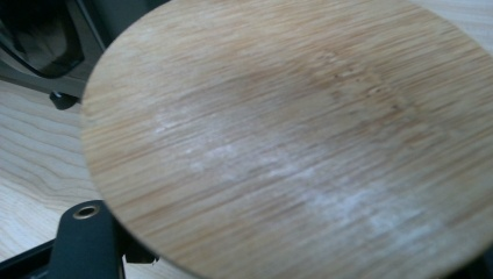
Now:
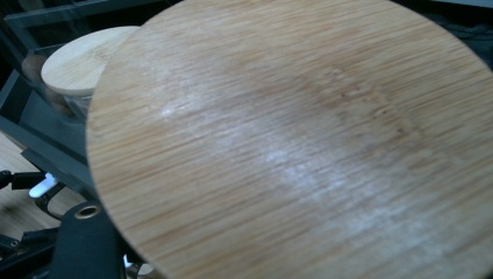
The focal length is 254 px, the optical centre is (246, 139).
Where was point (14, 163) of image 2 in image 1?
out of view
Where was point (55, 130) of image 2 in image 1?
out of view
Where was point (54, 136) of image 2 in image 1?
out of view
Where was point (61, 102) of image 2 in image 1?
out of view
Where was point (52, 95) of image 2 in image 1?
out of view
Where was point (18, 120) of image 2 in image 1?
out of view
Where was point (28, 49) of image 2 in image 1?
out of view
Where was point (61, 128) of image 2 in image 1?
out of view
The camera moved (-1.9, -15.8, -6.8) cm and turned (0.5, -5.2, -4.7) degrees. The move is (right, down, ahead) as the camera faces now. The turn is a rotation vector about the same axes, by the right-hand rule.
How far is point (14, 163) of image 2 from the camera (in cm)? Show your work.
Same point in image 1: out of view, so can't triangulate
Depth ≈ 37.5 cm
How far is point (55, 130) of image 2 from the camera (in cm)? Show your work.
Same point in image 1: out of view, so can't triangulate
Depth ≈ 23.0 cm
